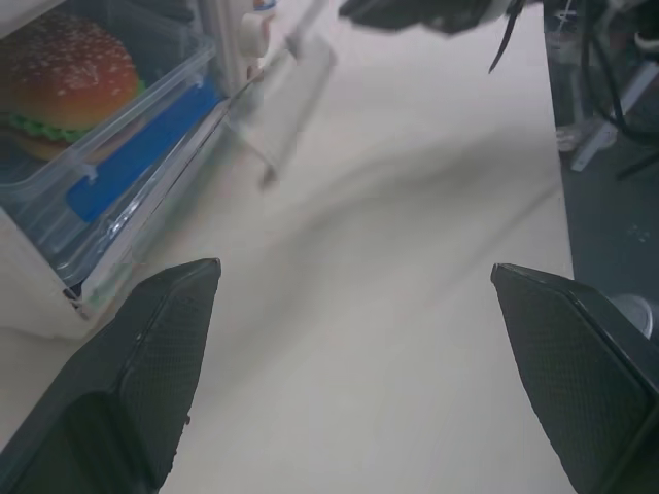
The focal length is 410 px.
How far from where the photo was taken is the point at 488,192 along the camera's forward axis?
0.336 meters

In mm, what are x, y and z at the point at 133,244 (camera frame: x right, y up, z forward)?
(-121, 3, 249)

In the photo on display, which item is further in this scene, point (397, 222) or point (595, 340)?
point (397, 222)

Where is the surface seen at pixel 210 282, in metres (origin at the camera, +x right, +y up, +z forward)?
(-0.028, -0.008, 0.095)

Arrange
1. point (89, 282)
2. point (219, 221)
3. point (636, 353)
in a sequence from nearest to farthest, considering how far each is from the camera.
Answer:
point (636, 353), point (89, 282), point (219, 221)

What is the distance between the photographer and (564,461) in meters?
0.072

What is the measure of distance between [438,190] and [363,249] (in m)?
0.089

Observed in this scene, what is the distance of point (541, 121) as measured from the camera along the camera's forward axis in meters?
0.397

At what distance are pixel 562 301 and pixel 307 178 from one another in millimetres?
282

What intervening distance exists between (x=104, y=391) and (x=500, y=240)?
29.8cm

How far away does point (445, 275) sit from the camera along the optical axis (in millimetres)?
285

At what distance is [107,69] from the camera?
0.825ft

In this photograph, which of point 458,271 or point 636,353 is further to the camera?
point 458,271

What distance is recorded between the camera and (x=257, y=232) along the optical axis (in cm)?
30.4

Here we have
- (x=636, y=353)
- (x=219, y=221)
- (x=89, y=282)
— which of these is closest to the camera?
(x=636, y=353)

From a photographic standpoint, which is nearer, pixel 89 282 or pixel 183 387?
pixel 183 387

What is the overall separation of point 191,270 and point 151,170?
22.9cm

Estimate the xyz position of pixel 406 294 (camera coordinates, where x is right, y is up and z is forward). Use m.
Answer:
(0.052, -0.031, 0.276)

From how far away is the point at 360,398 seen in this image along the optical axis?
234 mm

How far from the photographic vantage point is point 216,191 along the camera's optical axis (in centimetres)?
32.0

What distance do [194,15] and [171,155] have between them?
119 mm

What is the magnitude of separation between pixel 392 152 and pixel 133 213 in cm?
22.1

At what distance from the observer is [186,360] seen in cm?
7.8
